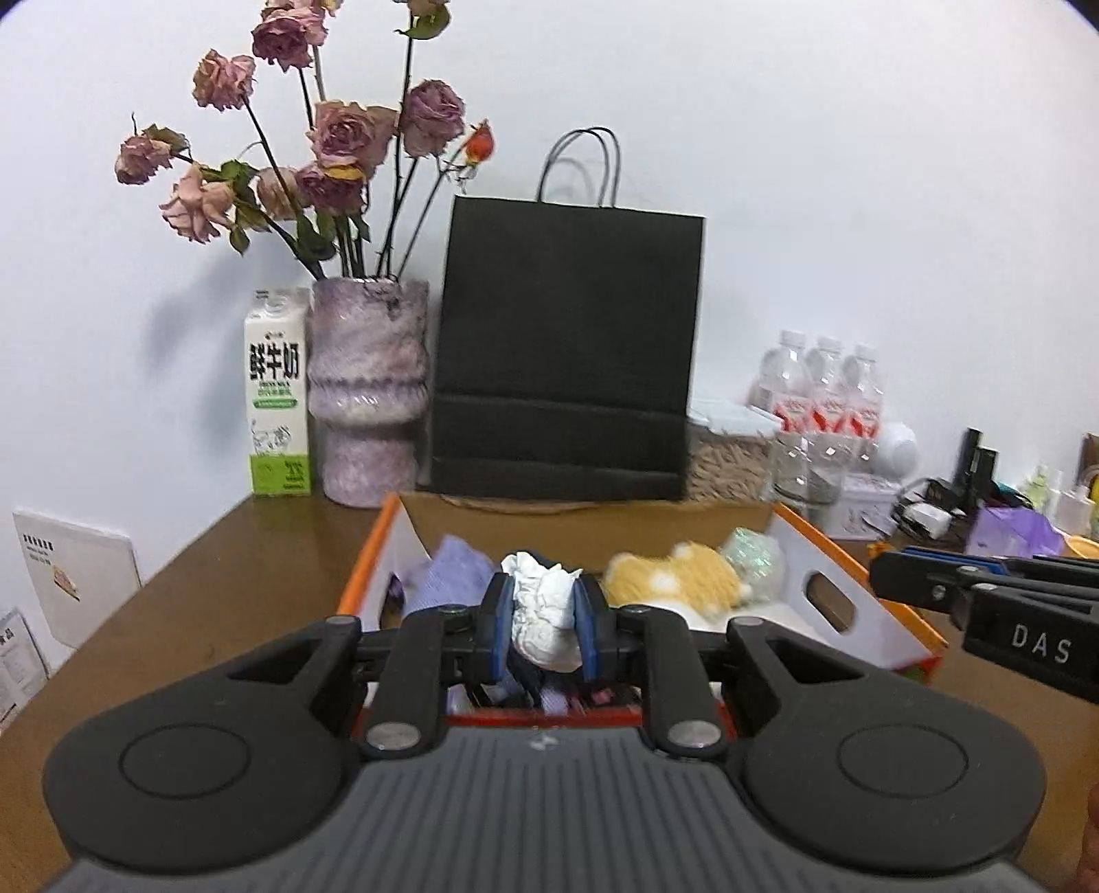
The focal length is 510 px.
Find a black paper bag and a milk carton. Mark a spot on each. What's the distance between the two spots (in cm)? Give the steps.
Black paper bag: pixel (567, 351), depth ≈ 49.7 cm
Milk carton: pixel (277, 399), depth ≈ 51.1 cm
Offset in the image plane ≈ 32.1 cm
Depth offset = 51.1 - 49.7 = 1.4 cm
Total distance = √(offset in the image plane² + depth offset²) = √(32.1² + 1.4²) = 32.1 cm
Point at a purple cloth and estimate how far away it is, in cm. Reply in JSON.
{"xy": [447, 574], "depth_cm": 31.3}
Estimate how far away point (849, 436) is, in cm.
58.7
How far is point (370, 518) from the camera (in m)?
0.514
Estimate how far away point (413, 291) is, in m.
0.487
